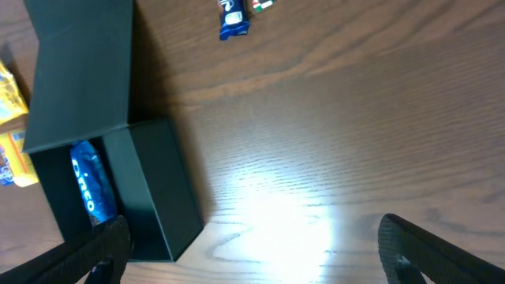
Question: Would it be wrong to say the lid @ column 83, row 27 is in the right half of the picture?
Answer: yes

Question: From the camera's view, to sweep the lid @ column 83, row 27 away from the gripper, do you sweep to the left?
Answer: yes

Question: Which is safer from a crop that removes the bottom part of the photo, the blue Oreo pack @ column 97, row 192 or the lid @ column 83, row 27?
Answer: the lid

